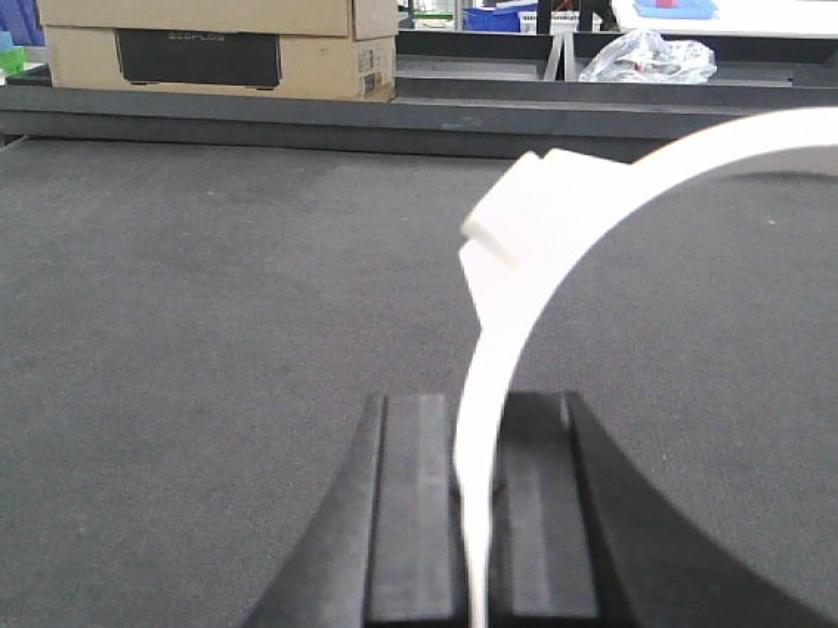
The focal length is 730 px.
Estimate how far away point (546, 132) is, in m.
1.030
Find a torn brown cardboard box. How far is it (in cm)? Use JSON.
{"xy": [172, 11], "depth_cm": 104.1}
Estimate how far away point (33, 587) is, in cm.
43.6
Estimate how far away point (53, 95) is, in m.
1.080
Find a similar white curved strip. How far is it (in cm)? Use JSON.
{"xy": [559, 200], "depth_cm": 12.6}
